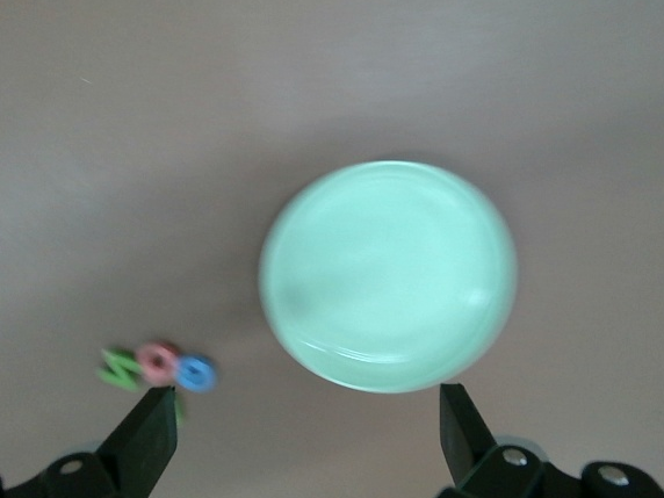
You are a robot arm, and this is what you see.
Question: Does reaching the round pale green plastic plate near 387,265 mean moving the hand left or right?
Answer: right

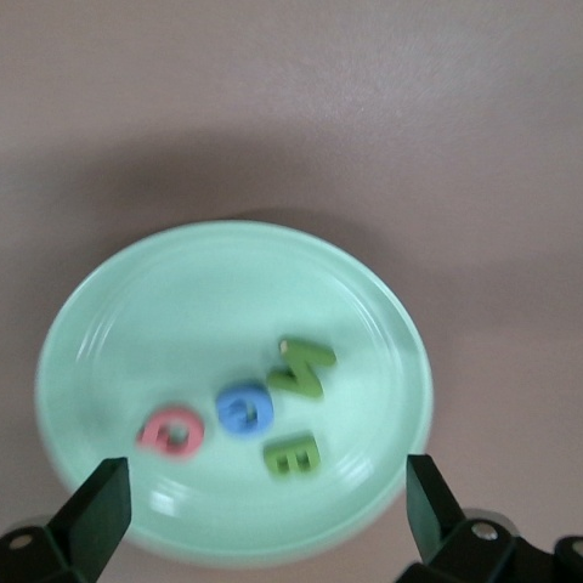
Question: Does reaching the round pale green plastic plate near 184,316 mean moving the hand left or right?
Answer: left

